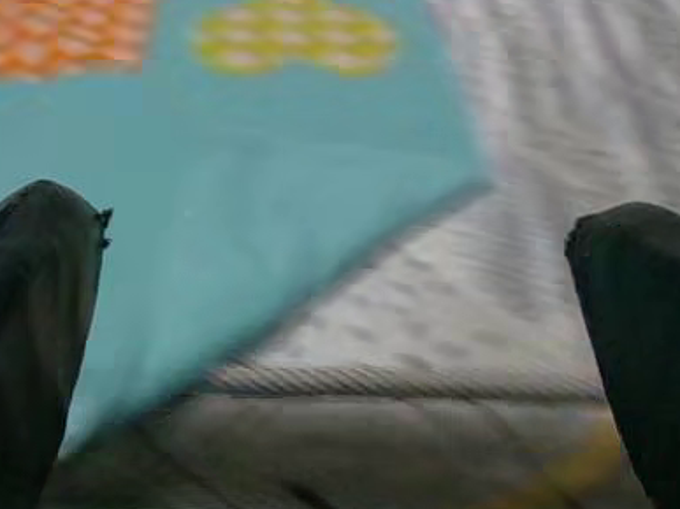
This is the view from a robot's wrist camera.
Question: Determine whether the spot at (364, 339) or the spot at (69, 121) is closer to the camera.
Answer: spot at (364, 339)

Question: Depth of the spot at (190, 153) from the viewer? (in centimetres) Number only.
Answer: 36.0

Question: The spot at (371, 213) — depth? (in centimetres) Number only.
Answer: 33.8

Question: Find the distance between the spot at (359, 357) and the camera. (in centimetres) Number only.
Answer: 28.9

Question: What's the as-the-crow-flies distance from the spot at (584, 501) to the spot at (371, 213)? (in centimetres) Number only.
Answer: 14.7

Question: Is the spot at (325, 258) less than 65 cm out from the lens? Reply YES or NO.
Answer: YES

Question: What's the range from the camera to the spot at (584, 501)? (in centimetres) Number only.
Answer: 29.8

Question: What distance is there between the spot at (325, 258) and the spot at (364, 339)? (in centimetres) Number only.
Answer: 4.1

